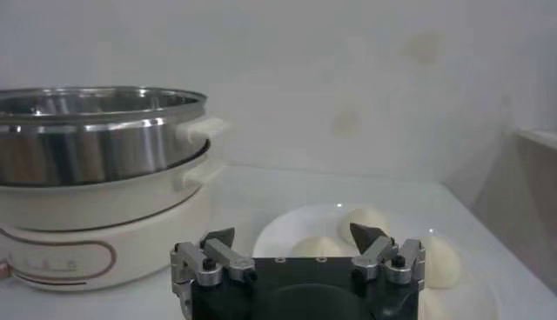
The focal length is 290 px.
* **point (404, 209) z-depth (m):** 0.583
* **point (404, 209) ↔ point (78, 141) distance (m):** 0.555
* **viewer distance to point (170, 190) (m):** 0.353
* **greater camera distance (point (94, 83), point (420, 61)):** point (94, 83)
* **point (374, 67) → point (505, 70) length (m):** 0.285
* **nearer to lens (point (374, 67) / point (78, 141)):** point (78, 141)
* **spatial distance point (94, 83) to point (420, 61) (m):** 0.827
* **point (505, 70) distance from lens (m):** 0.633
